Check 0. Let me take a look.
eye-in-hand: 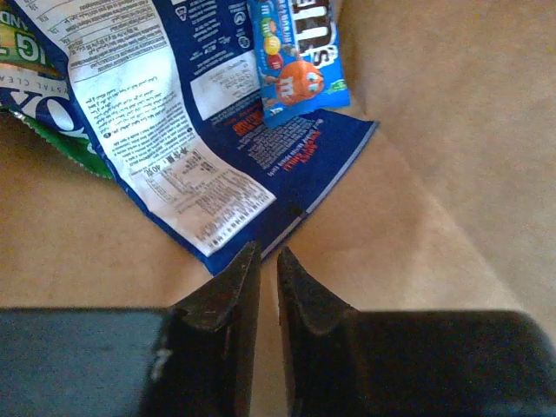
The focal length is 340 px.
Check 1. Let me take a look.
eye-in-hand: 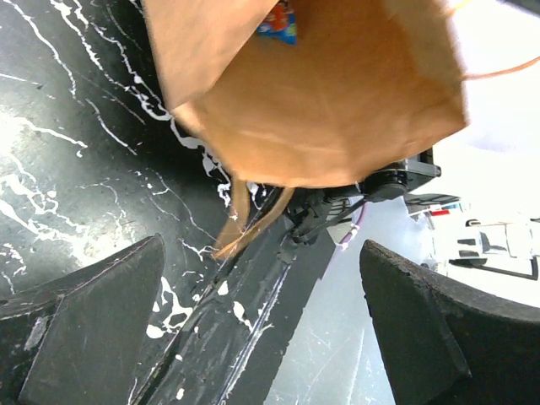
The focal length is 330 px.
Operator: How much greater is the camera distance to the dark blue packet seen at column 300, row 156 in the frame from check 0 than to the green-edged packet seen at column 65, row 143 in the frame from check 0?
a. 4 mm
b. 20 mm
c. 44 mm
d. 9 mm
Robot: c
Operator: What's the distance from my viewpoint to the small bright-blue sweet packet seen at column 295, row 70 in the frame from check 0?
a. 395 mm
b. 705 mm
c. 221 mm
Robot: c
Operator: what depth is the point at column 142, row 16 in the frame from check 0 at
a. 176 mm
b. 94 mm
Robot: a
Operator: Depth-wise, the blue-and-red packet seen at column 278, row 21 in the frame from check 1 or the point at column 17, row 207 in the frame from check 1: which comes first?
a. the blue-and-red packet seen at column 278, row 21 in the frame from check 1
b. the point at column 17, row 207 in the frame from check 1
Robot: b
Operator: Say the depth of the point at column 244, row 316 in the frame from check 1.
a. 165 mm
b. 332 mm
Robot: b
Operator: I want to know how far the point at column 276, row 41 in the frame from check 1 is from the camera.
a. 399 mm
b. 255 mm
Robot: a
